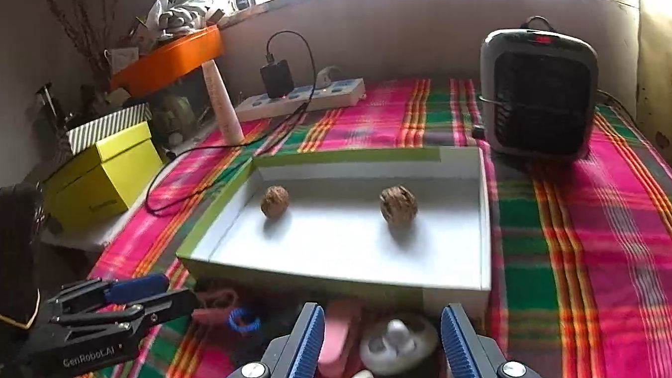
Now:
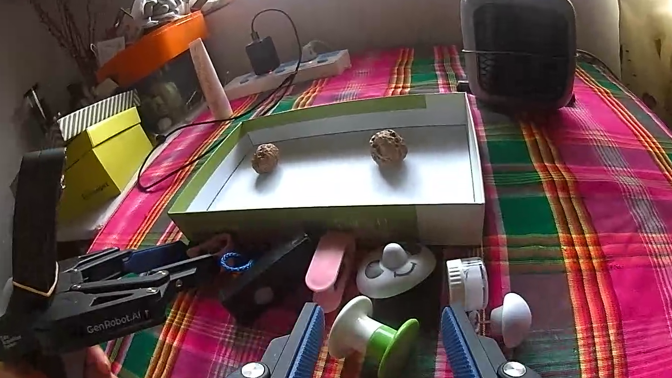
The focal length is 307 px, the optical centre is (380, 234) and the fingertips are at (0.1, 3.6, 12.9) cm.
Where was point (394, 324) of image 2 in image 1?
out of view
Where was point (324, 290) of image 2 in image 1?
[328, 362]
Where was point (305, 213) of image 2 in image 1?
[312, 280]
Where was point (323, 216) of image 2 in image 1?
[330, 285]
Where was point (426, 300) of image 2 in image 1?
out of view
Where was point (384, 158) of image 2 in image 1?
[394, 218]
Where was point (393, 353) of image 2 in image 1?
out of view
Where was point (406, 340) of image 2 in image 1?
out of view
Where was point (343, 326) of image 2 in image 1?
out of view
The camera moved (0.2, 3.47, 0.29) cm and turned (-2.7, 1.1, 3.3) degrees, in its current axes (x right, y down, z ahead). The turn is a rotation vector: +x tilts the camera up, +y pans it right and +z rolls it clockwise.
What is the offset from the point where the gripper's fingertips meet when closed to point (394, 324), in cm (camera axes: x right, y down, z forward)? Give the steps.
Same point in image 1: out of view, so can't triangulate
Depth by eye ≈ 15.8 cm
Right of the camera ≈ 0.8 cm
Down from the camera ≈ 4.8 cm
From the fingertips = (right, down, depth) − fingertips = (0.8, 4.8, 15.8) − (0.1, 3.6, 12.9) = (0.7, 1.2, 2.9) cm
Would closing now pinch that exact spot? no
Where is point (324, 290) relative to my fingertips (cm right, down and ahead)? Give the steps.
Same point in image 1: (328, 362)
Lens distortion: too large to triangulate
Depth by eye ≈ 15.3 cm
Right of the camera ≈ -2.9 cm
Down from the camera ≈ 2.9 cm
From the fingertips = (right, down, depth) − fingertips = (-2.9, 2.9, 15.3) − (0.1, 3.6, 12.9) = (-3.0, -0.7, 2.4) cm
Would closing now pinch that exact spot? no
